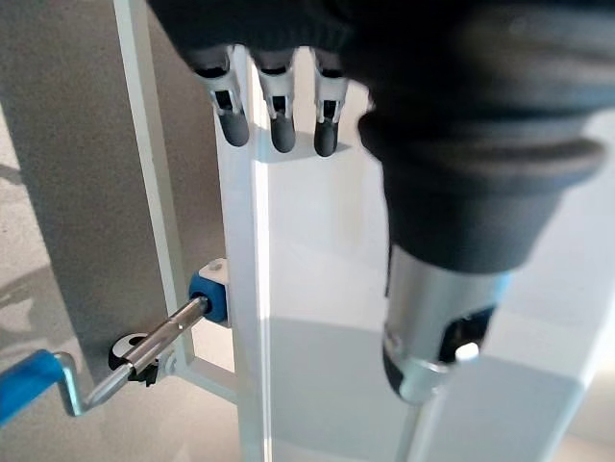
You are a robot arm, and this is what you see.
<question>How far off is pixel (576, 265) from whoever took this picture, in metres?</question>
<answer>Somewhere near 0.153 m.</answer>
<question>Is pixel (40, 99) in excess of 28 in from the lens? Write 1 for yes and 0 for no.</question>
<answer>0</answer>
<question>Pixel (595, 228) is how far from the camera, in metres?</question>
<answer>Depth: 0.146 m.</answer>
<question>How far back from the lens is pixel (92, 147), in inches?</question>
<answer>About 18.6 in from the camera.</answer>
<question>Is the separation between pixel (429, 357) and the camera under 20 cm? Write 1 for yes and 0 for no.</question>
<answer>1</answer>
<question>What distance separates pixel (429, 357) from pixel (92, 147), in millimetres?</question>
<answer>That's roughly 573 mm.</answer>
